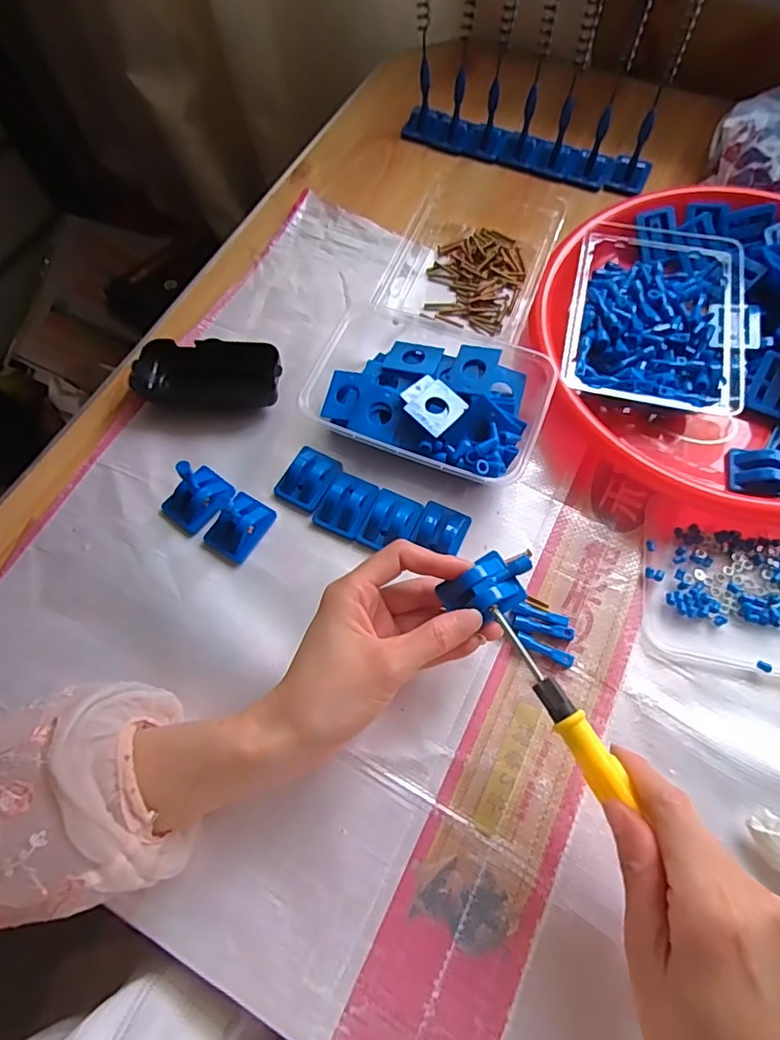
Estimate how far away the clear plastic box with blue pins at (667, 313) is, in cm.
42.7
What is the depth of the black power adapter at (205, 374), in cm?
42.8
